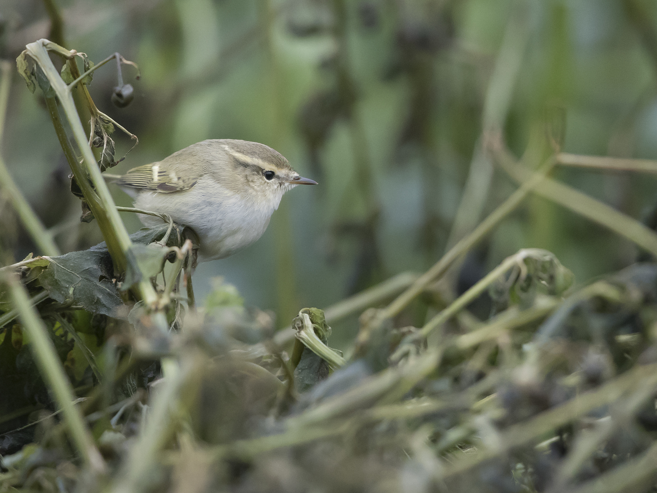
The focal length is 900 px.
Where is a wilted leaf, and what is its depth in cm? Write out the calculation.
Position in the image: (531, 280)
Edges: (491, 297), (563, 266)
Size in pixels = √((563 − 491)² + (297 − 266)²) = 78 px
Real size ≈ 3.6 cm
Depth = focal length × real size ÷ size in pixels = 900 × 3.6 ÷ 78 = 41.5 cm
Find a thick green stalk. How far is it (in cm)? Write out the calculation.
Position in the image: (93, 171)
Edges: (39, 41), (148, 305)
Size in pixels = √((148 − 39)² + (305 − 41)²) = 286 px
Real size ≈ 11.5 cm
Depth = focal length × real size ÷ size in pixels = 900 × 11.5 ÷ 286 = 36.2 cm
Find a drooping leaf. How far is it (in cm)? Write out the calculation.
Position in the image: (307, 357)
Edges: (305, 391), (317, 309)
Size in pixels = √((317 − 305)² + (391 − 309)²) = 83 px
Real size ≈ 3.6 cm
Depth = focal length × real size ÷ size in pixels = 900 × 3.6 ÷ 83 = 39.0 cm
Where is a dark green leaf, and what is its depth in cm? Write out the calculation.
Position in the image: (83, 281)
Edges: (48, 266), (120, 298)
Size in pixels = √((120 − 48)² + (298 − 266)²) = 79 px
Real size ≈ 3.4 cm
Depth = focal length × real size ÷ size in pixels = 900 × 3.4 ÷ 79 = 38.7 cm
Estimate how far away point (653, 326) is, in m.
0.350
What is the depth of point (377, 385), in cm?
31.2
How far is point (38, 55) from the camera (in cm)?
36.2
